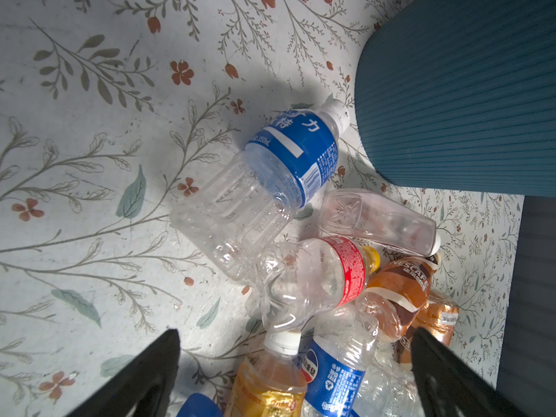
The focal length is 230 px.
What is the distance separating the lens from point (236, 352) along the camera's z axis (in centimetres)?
21.5

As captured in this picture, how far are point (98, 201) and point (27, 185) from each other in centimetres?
3.3

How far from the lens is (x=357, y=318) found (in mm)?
228

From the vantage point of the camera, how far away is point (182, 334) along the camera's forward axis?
193 millimetres

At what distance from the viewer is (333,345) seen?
21.5 centimetres

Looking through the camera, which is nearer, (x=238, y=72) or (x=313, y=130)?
(x=313, y=130)

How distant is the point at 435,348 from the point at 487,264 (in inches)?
22.65

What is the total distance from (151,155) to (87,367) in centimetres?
14.0

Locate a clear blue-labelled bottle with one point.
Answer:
(286,159)

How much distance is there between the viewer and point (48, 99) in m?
0.150

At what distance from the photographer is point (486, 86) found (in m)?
0.157

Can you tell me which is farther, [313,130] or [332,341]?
[332,341]

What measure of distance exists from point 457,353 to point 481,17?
20.60 inches

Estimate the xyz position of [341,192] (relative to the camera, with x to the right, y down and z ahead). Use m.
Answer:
(0.065, -0.015, 0.230)

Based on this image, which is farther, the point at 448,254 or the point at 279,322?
the point at 448,254

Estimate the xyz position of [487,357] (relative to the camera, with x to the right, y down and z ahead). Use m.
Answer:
(0.482, 0.319, 0.502)

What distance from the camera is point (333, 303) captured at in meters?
0.192

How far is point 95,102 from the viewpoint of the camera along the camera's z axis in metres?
0.159
